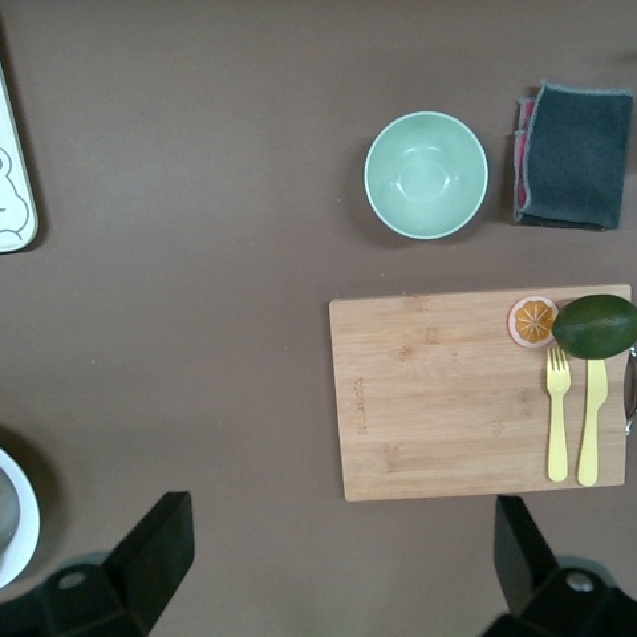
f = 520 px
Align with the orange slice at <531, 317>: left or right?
Right.
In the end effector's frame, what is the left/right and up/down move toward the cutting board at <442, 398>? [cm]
Right: 8 cm, then down: 8 cm.
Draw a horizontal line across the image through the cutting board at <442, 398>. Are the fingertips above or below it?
Below.
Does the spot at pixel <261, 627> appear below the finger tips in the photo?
Yes.
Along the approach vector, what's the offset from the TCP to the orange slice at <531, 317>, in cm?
Around 40 cm.
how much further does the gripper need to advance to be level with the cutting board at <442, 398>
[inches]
Around 16 in.
